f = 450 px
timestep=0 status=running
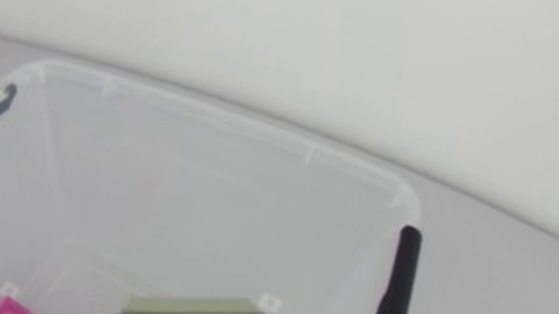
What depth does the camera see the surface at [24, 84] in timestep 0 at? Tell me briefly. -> Depth: 27.5 centimeters.
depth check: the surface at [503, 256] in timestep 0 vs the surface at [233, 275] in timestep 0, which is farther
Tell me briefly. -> My answer is the surface at [503, 256] in timestep 0.
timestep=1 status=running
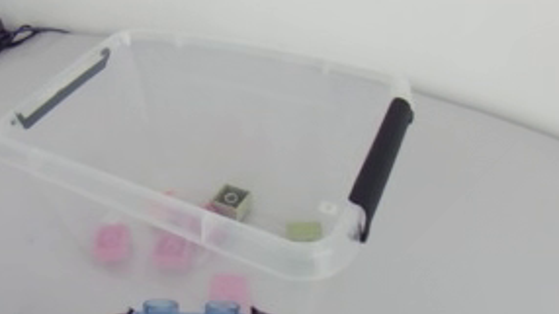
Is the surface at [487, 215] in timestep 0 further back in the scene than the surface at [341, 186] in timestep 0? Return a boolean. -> True
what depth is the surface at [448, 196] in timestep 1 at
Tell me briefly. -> Roughly 47.7 centimeters.
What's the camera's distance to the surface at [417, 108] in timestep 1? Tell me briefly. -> The depth is 60.1 centimeters.
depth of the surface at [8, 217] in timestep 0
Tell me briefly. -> The depth is 29.4 centimeters.
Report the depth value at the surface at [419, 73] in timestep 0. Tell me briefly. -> 50.1 centimeters from the camera.
